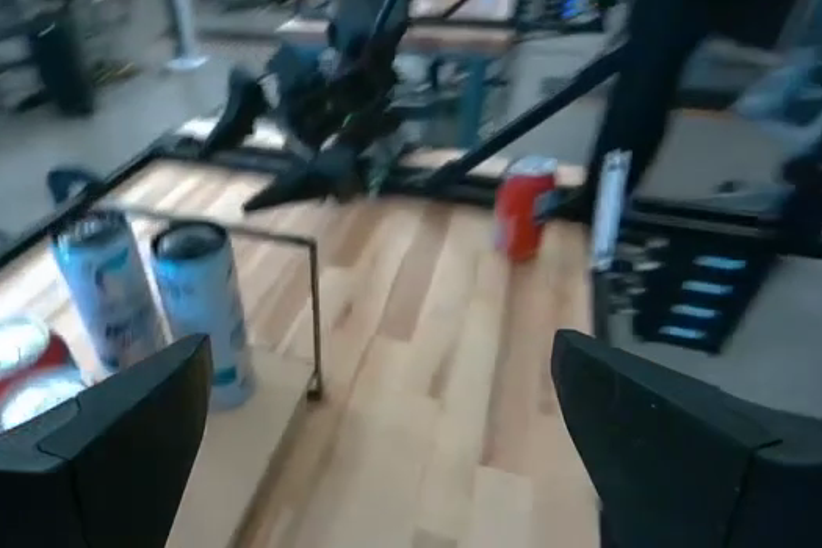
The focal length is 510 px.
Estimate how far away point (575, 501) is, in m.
0.411
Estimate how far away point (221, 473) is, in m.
0.389
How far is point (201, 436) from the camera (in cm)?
9.9
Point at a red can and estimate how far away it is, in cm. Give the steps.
Location: (528, 179)
Endpoints: (508, 257), (534, 157)
Size in pixels = √((534 - 508)² + (257 - 157)²) = 103 px
Real size ≈ 12.9 cm
Distance = focal length · real size / size in pixels = 510 · 12.9 / 103 = 63.9 cm
